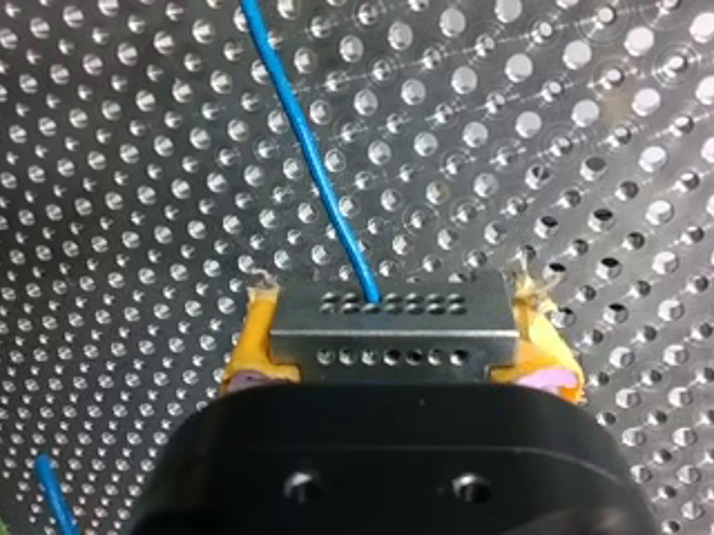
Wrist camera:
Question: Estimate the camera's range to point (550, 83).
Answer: Approx. 23.1 centimetres

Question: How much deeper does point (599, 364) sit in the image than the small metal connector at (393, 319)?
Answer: Approx. 15.4 centimetres

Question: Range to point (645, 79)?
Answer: Approx. 21.9 centimetres

